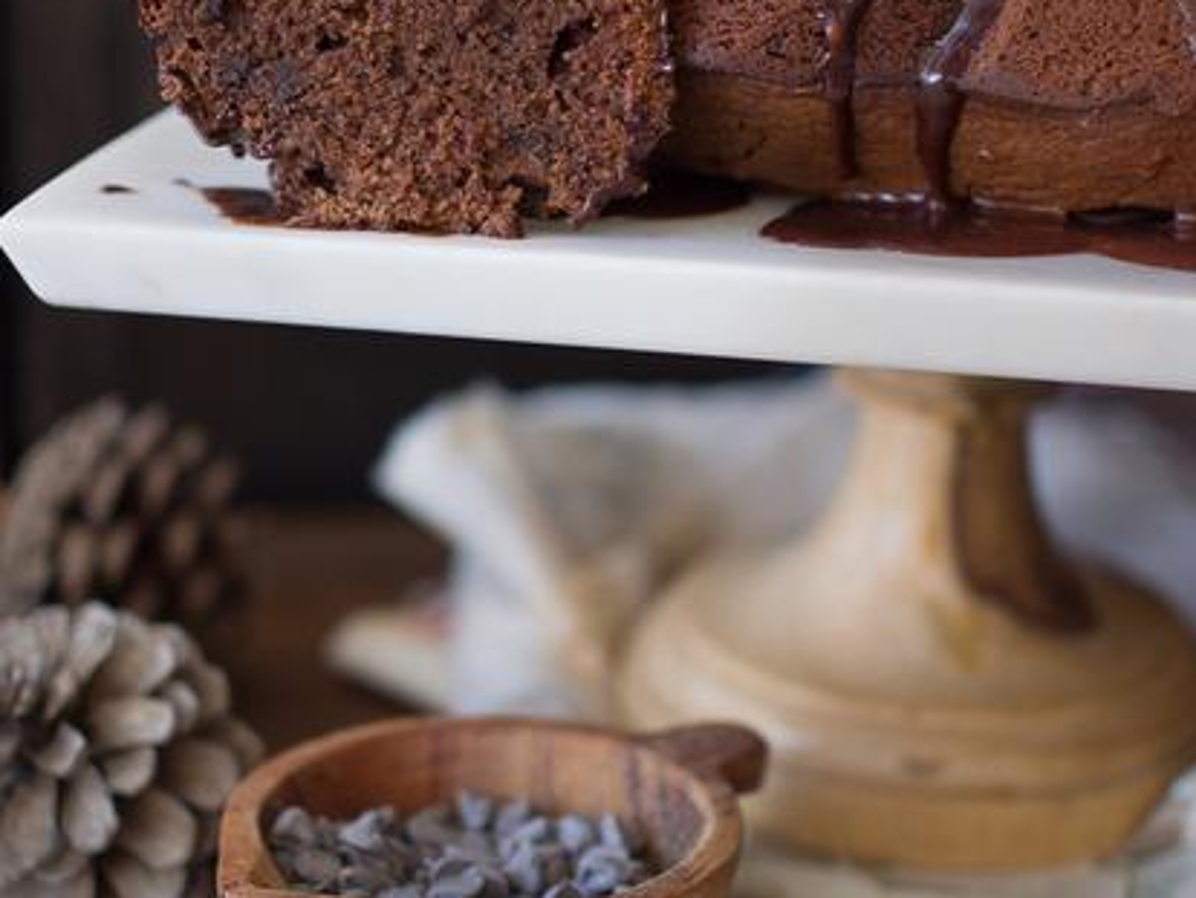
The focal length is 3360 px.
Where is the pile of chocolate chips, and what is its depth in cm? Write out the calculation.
Position in the image: (460, 856)
Edge pixels: (270, 847), (657, 870)
Size in the image = √((657 − 270)² + (870 − 847)²) = 388 px
True size ≈ 7.0 cm
Depth = focal length × true size ÷ size in the image = 3360 × 7.0 ÷ 388 = 60.6 cm
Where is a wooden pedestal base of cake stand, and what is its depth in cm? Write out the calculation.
Position in the image: (934, 656)
Edge pixels: (697, 570), (1194, 749)
Size in the image = √((1194 − 697)² + (749 − 570)²) = 528 px
True size ≈ 11.0 cm
Depth = focal length × true size ÷ size in the image = 3360 × 11.0 ÷ 528 = 70.0 cm
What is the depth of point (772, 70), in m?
0.602
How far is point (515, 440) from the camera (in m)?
0.847
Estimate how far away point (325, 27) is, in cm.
59.5
